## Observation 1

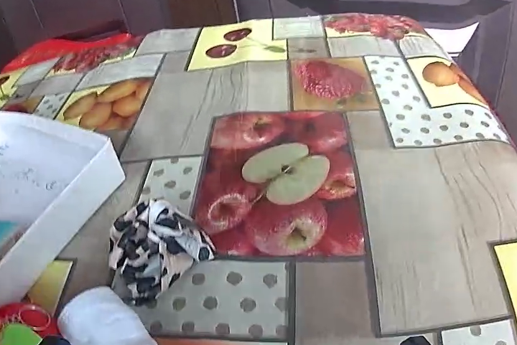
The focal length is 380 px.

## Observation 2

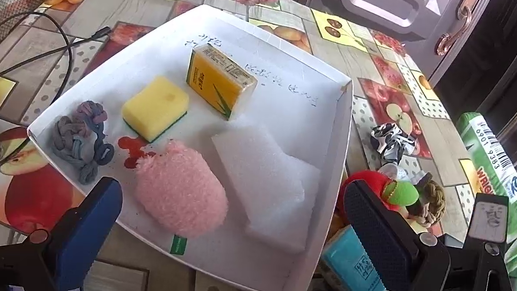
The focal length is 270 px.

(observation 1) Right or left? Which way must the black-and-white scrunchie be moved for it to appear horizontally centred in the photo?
right
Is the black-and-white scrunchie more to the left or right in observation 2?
right
